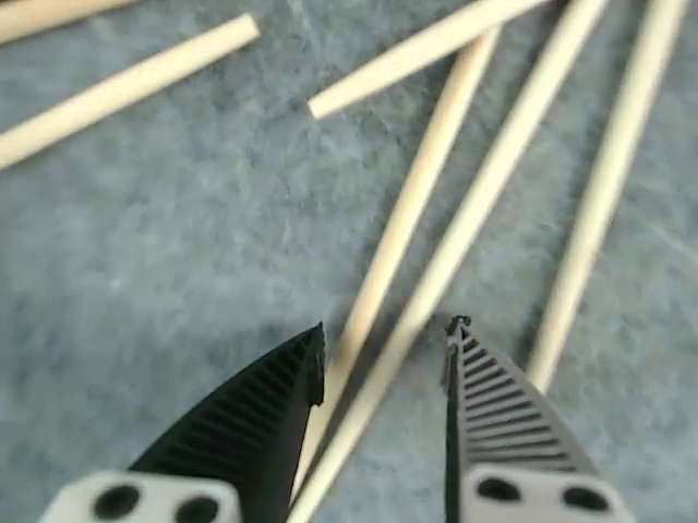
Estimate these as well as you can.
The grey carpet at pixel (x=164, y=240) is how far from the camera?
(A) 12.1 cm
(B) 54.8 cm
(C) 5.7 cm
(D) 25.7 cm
A
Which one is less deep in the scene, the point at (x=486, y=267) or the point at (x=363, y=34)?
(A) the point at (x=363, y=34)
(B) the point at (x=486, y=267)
A
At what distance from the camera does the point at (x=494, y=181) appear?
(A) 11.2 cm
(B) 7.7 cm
A
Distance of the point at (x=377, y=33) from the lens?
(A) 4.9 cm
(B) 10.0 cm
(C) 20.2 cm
B
